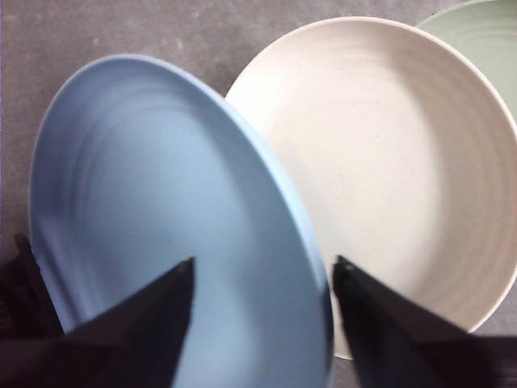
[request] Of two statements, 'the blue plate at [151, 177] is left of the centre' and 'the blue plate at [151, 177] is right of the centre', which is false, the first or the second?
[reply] the second
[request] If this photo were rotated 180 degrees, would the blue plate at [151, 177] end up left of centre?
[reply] no
